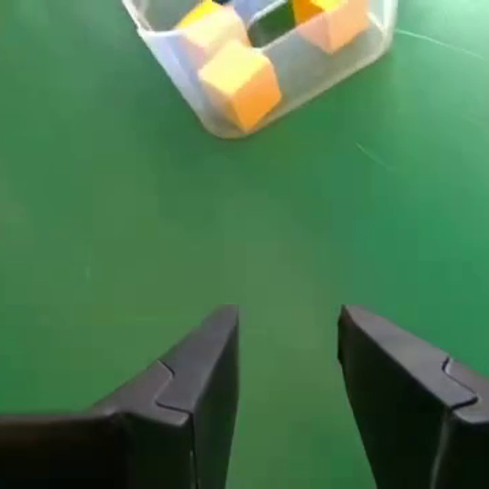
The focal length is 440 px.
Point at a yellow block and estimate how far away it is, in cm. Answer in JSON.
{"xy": [237, 76], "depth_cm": 21.1}
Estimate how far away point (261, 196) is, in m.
0.233
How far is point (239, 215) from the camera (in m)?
0.232
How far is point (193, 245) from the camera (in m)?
0.233
